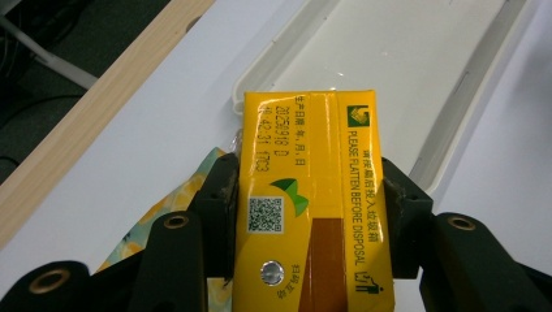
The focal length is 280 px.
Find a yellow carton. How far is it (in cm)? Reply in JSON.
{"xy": [313, 261], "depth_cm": 7.5}
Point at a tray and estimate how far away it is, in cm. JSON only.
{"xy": [421, 50], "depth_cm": 31.8}
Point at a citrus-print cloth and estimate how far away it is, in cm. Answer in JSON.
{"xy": [175, 203], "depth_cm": 22.9}
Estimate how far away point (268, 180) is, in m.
0.083
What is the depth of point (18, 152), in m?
1.198
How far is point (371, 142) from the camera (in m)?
0.086
